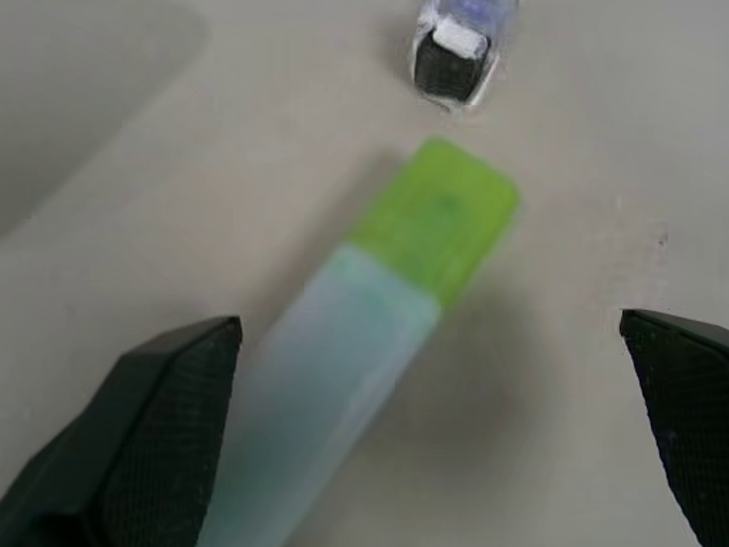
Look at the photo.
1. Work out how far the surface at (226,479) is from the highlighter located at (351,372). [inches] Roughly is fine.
1 in
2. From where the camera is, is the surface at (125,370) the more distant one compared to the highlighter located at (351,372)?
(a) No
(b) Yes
(a)
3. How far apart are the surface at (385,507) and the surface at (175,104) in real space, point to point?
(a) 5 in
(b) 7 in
(a)
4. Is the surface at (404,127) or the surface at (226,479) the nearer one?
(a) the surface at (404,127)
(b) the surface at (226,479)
(b)
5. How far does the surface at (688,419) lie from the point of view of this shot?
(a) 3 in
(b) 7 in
(a)
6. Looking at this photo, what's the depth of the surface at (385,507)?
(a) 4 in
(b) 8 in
(a)
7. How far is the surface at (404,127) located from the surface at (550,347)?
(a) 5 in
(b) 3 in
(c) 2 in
(b)
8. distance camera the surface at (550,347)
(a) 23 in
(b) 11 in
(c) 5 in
(c)
